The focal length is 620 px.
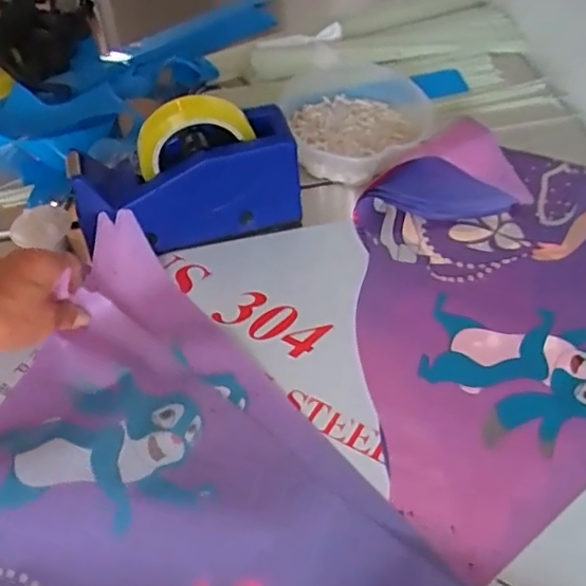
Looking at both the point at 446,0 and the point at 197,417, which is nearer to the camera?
the point at 197,417

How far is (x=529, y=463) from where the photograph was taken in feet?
1.462

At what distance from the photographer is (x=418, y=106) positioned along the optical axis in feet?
2.275

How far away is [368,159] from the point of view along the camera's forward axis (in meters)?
0.619

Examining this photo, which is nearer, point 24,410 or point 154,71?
point 24,410

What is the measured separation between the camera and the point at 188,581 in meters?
0.395

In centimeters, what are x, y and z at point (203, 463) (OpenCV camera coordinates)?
(-6.4, 12.2, 44.1)

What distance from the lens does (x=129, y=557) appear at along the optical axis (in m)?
0.404

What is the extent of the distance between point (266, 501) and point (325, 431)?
2.88 inches

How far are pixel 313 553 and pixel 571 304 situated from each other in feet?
0.986

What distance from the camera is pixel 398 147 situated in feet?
2.014

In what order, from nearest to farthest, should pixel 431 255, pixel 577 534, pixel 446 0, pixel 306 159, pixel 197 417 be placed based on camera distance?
pixel 577 534
pixel 197 417
pixel 431 255
pixel 306 159
pixel 446 0

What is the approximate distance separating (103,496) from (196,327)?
160mm

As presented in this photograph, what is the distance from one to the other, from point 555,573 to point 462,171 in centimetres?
36.4

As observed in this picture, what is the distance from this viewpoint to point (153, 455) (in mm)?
442

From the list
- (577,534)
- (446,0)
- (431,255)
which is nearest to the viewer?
(577,534)

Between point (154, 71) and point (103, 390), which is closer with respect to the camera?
point (103, 390)

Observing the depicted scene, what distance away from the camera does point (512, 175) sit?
608 millimetres

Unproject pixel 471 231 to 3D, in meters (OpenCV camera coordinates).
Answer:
(0.170, -0.059, 0.586)

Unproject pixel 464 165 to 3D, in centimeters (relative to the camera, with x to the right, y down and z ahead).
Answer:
(16.8, -12.5, 60.3)

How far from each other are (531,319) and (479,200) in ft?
0.469

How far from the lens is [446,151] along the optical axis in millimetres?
599

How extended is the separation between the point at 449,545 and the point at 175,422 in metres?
0.211
